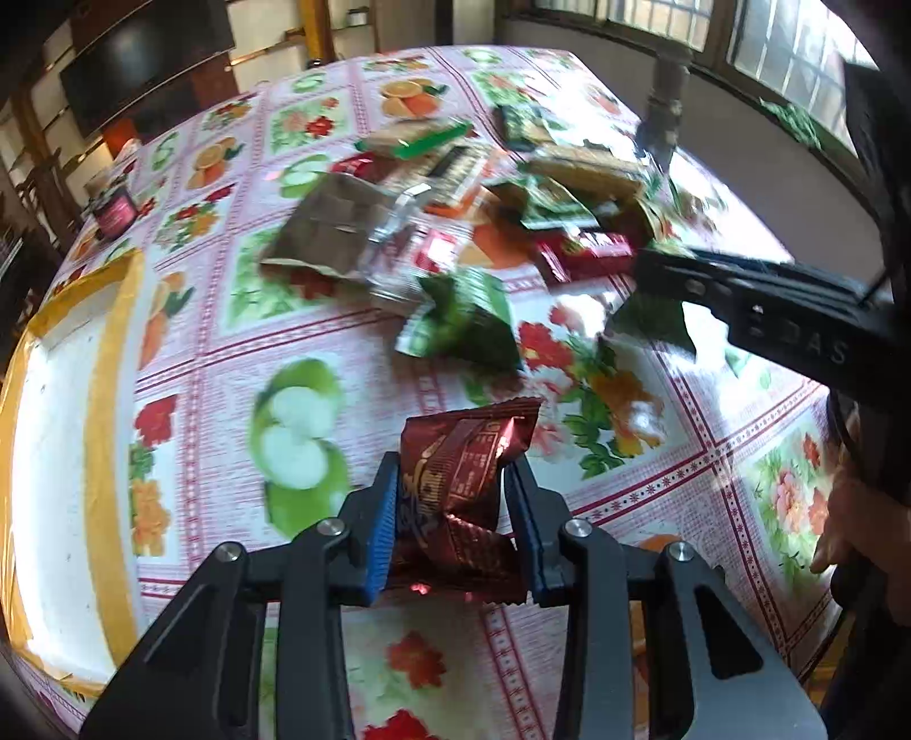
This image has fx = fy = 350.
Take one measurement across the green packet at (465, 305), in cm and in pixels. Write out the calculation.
True span ≈ 3.9 cm
Edge pixels: (457, 356), (471, 268)
Span in pixels = √((471 − 457)² + (356 − 268)²) = 89 px
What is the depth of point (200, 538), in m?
0.12
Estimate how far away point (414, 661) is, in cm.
9.7
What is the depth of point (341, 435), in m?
0.14
